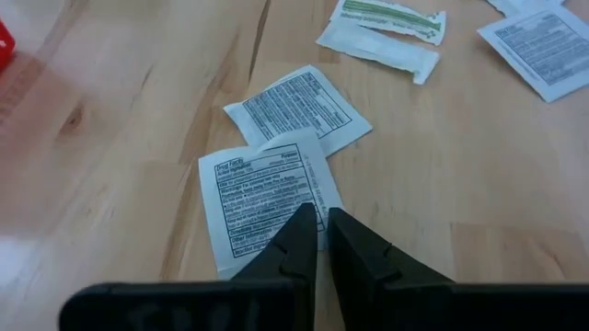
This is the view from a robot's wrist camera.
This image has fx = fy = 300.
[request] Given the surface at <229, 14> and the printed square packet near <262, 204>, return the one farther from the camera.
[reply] It would be the surface at <229, 14>.
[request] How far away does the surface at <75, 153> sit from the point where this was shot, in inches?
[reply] It's roughly 5.4 inches from the lens.
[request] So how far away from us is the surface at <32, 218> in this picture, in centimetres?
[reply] Somewhere near 12.3 centimetres.
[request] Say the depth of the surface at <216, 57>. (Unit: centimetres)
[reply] That's 15.8 centimetres.
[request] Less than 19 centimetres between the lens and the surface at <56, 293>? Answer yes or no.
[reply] Yes.
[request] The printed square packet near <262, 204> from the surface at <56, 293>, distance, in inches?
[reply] Around 3.2 inches.
